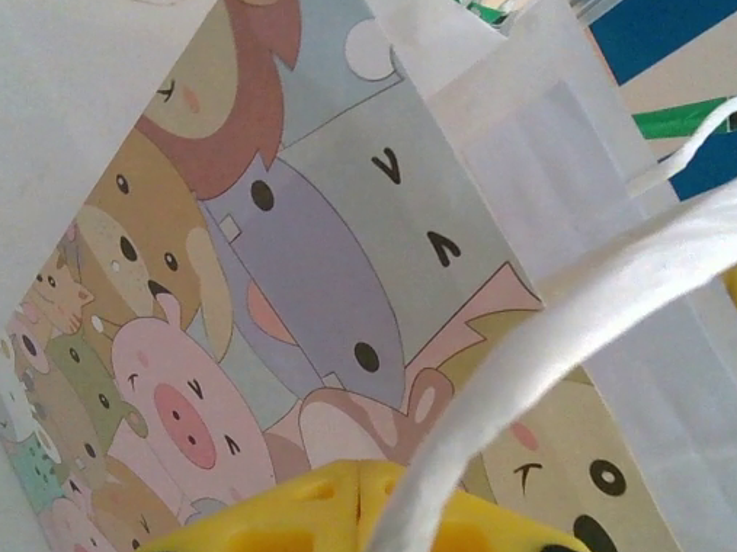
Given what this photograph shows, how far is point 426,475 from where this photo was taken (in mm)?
67

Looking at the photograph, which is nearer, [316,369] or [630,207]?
[316,369]

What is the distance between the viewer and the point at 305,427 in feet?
0.404

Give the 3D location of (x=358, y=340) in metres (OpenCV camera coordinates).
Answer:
(-0.002, 0.012, 0.108)

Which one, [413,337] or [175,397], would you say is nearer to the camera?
[413,337]

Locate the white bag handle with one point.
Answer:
[567,321]

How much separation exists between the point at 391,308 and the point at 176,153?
2.22 inches

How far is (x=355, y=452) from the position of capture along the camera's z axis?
11.6cm

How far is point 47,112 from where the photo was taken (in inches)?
13.30

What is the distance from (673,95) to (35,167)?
698mm

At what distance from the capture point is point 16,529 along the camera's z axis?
24.7cm

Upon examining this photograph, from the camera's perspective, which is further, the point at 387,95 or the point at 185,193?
the point at 185,193

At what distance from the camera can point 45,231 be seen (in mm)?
309

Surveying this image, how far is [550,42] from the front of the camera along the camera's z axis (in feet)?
0.507

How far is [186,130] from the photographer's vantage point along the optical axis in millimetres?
113

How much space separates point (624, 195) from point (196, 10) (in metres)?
0.417

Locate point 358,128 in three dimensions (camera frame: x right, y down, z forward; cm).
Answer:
(-0.2, -2.4, 9.2)

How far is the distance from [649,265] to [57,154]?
0.344 m
